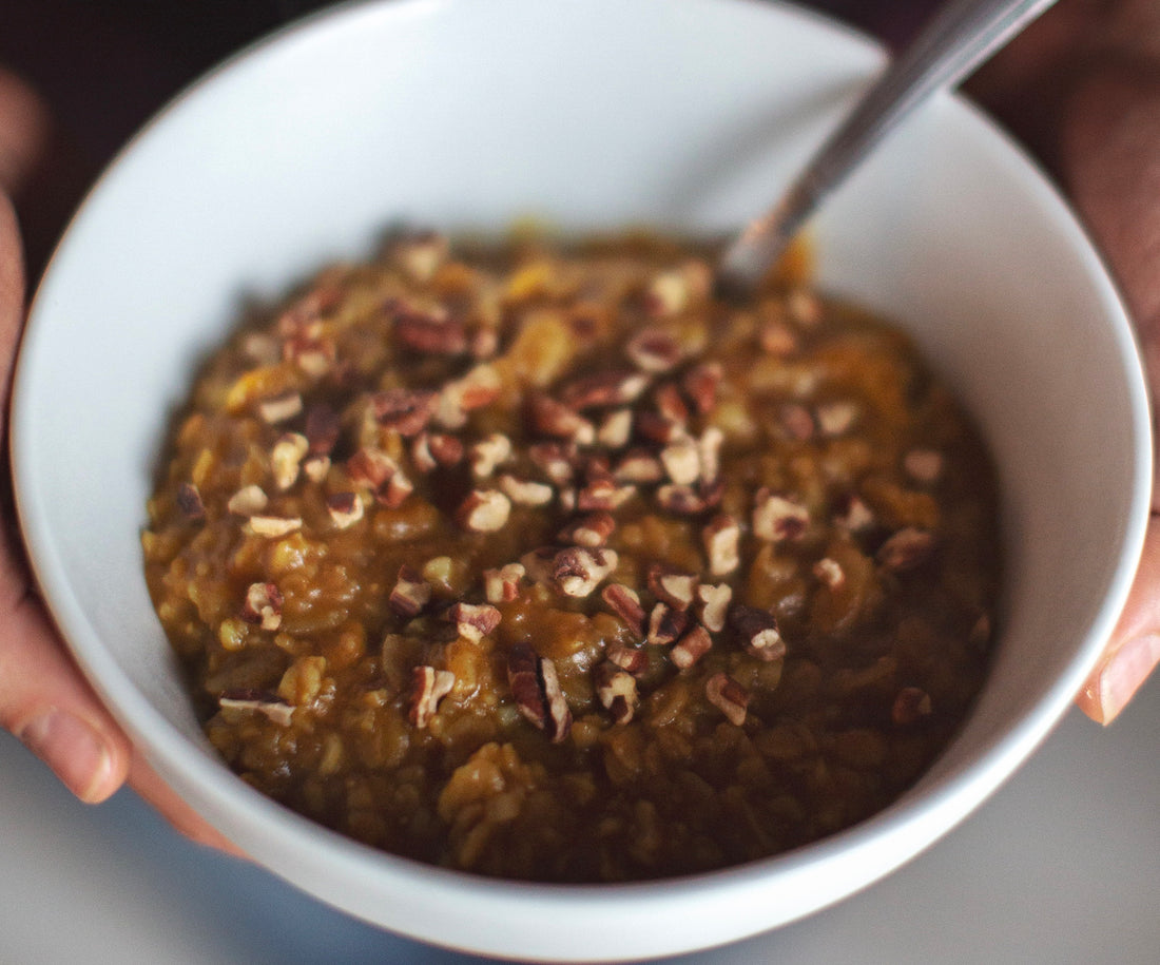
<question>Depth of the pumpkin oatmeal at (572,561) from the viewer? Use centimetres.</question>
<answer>Roughly 22.3 cm.</answer>
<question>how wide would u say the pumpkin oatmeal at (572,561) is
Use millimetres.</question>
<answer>Roughly 123 mm.</answer>
